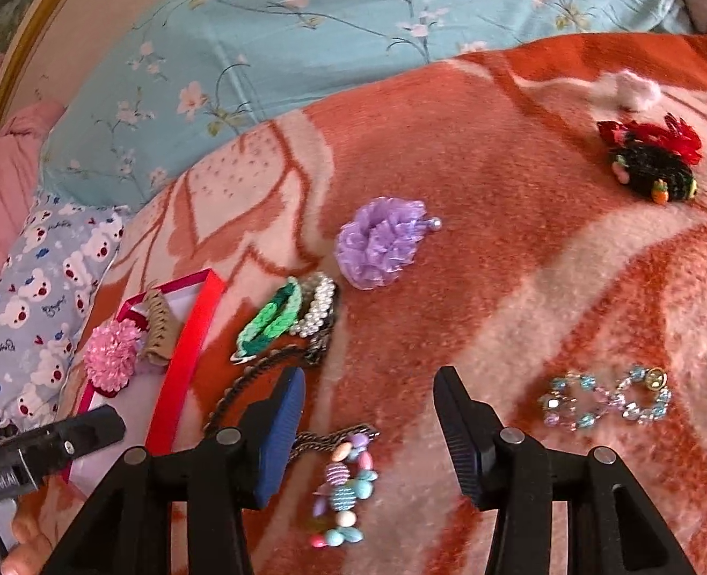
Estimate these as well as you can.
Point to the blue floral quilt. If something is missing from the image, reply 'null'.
(x=359, y=16)
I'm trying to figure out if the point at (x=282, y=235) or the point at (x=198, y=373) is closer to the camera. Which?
the point at (x=198, y=373)
